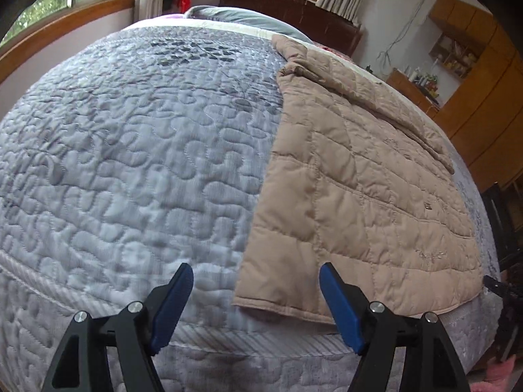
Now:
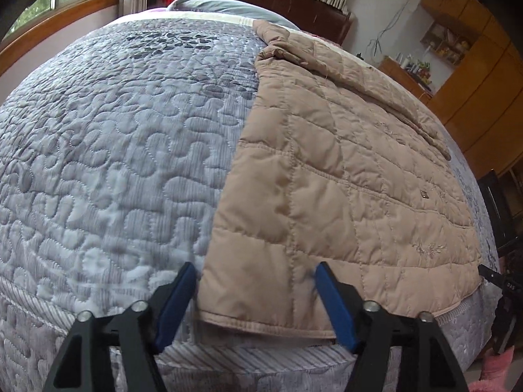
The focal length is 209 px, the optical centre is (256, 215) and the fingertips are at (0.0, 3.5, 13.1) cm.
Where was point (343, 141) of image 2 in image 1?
[357, 156]
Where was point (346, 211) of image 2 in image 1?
[360, 218]
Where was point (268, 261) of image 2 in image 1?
[300, 256]
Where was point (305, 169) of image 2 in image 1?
[326, 180]
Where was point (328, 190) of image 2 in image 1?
[345, 200]
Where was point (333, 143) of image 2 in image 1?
[349, 158]
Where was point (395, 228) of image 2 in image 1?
[401, 234]
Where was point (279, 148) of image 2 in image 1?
[305, 161]
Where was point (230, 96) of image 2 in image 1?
[257, 111]
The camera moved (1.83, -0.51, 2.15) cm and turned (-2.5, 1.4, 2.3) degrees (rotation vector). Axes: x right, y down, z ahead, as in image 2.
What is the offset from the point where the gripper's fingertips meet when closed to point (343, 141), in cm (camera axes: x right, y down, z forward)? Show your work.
Same point in image 1: (357, 156)
Lens distortion: too large to triangulate
Depth ≈ 17.4 cm
Right of the camera ≈ 8.1 cm
Down from the camera ≈ -6.9 cm
From the fingertips = (right, down, depth) − fingertips = (8.1, -6.9, 17.4) − (0.0, 3.5, 13.1) = (8.1, -10.4, 4.3) cm
Would closing now pinch that exact spot? no
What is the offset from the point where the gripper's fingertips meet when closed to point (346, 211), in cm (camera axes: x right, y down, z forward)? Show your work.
Same point in image 1: (360, 218)
Lens distortion: small
Corrected for the turn = (360, 218) rotated by (2.5, -1.4, -2.3) degrees = (354, 205)
Disparity in x = 354 − 346 = 8 px, too small to triangulate
Depth ≈ 14.1 cm
Right of the camera ≈ 6.5 cm
Down from the camera ≈ -0.2 cm
From the fingertips = (right, down, depth) − fingertips = (6.5, -0.2, 14.1) − (0.0, 3.5, 13.1) = (6.5, -3.7, 1.0) cm
Would closing now pinch that exact spot? no
